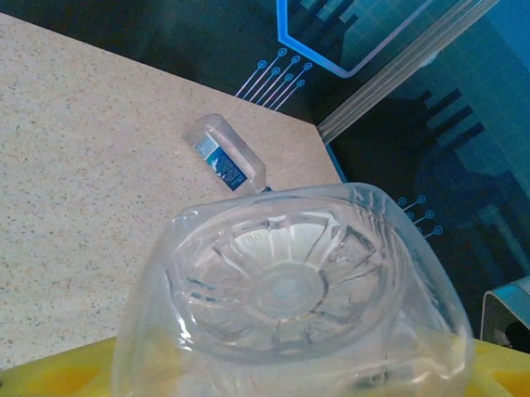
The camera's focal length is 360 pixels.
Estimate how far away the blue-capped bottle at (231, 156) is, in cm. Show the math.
True span: about 6.4 cm
Opposite edges: (214, 172), (246, 144)
Span in the image = sqrt((246 - 214)^2 + (172 - 144)^2) = 43 px
Distance from the camera = focal length * true span / span in the image = 360 * 6.4 / 43 = 53.6 cm
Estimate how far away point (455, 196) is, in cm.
71.0
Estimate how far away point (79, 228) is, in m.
0.368
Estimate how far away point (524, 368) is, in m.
0.069
